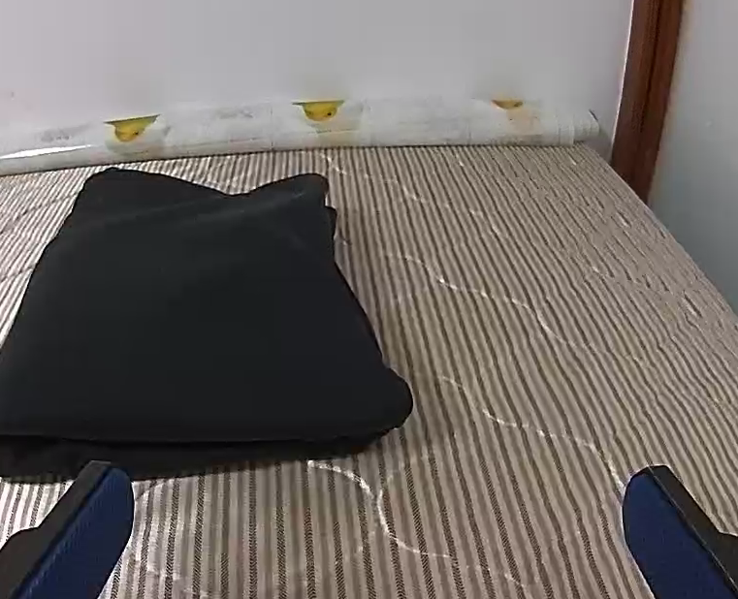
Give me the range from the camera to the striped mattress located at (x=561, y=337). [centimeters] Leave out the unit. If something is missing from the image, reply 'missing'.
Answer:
47.8
